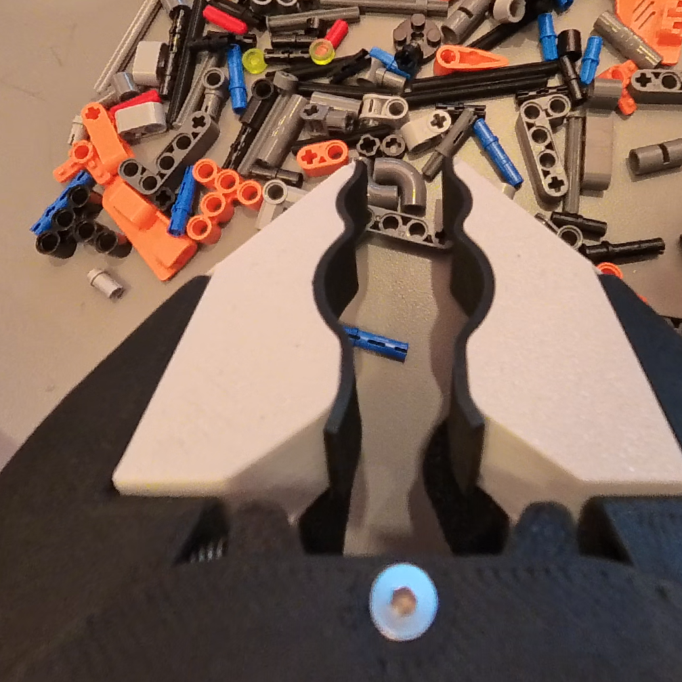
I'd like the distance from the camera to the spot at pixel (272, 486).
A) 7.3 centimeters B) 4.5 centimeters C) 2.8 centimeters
A
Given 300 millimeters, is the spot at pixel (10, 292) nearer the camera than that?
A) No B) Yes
B
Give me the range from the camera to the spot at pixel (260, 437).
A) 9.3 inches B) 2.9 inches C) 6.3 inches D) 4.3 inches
B
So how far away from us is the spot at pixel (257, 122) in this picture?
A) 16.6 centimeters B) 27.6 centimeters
A
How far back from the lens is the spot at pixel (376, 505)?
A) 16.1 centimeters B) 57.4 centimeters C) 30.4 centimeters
A
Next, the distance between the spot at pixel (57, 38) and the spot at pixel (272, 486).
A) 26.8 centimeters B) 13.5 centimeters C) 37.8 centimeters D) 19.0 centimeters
D
